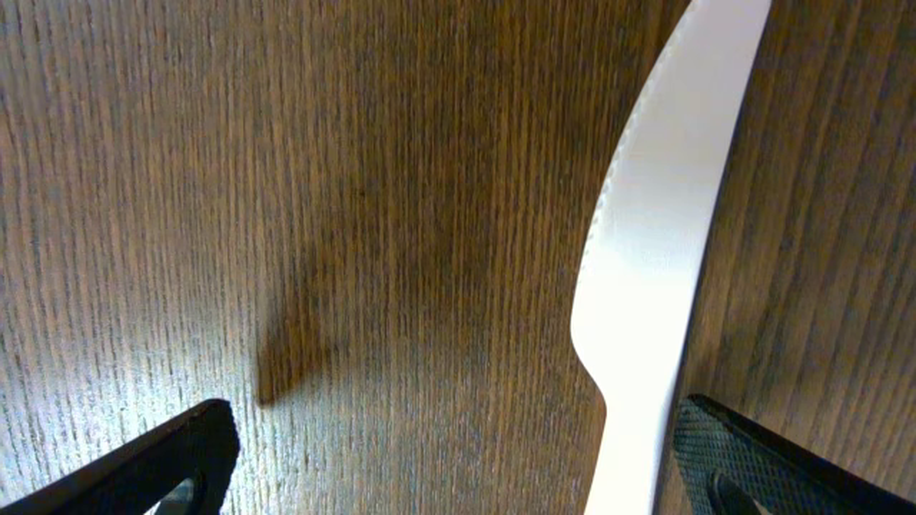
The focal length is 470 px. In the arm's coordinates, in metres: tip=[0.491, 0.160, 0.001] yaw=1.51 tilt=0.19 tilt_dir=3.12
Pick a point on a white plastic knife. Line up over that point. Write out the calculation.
White plastic knife: at (659, 243)
Spot straight below the gripper: (455, 401)
Offset right in the image ≈ 0.040 m
Offset up in the image ≈ 0.036 m
Image right, in the arm's axes = (cos(yaw), sin(yaw)) = (cos(1.51), sin(1.51)) = (0.061, 0.998)
Image up, in the arm's axes = (-sin(yaw), cos(yaw)) = (-0.998, 0.061)
Move = offset right · image right + offset up · image up = 0.040 · (0.061, 0.998) + 0.036 · (-0.998, 0.061) = (-0.033, 0.042) m
New position = tip + move = (0.491, 0.160) + (-0.033, 0.042) = (0.458, 0.202) m
Length of the move = √((-0.033)² + 0.042²) = 0.053 m
Lined up before moving (within 0.02 m)? 0.053 ≥ 0.02, so no
